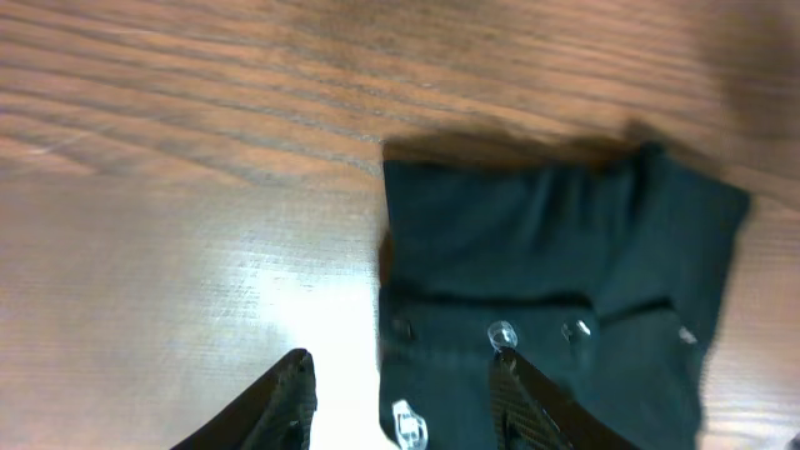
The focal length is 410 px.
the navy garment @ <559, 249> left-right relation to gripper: right
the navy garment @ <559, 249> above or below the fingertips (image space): above
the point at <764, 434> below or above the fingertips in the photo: below
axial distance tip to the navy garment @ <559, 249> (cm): 10.3
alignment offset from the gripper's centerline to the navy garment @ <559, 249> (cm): 7.7 to the right; 2.5 down
